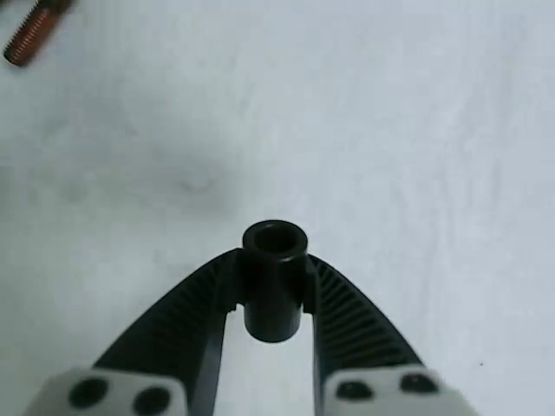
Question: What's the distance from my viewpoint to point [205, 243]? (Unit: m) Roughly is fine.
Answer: Roughly 0.17 metres

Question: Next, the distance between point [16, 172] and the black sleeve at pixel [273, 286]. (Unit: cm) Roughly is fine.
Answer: Roughly 13 centimetres

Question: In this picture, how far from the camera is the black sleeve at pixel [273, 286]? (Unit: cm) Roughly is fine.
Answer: Roughly 12 centimetres

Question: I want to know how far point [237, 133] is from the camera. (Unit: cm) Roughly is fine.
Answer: Roughly 17 centimetres

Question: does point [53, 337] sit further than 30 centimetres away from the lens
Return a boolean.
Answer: False

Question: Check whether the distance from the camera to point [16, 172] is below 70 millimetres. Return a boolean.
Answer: False

